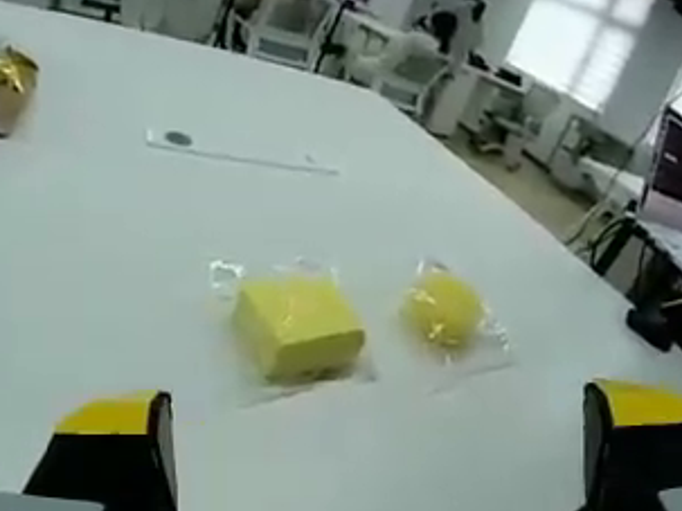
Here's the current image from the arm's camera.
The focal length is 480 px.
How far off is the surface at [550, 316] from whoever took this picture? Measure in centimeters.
60.4

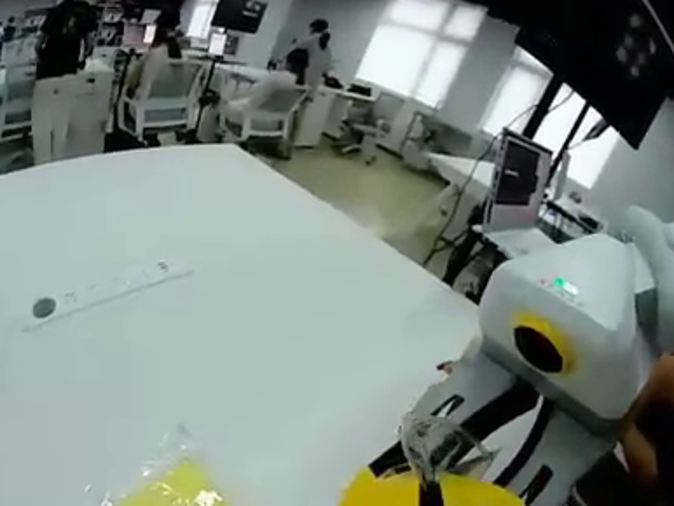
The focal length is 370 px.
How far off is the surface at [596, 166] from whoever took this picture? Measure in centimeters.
349.6

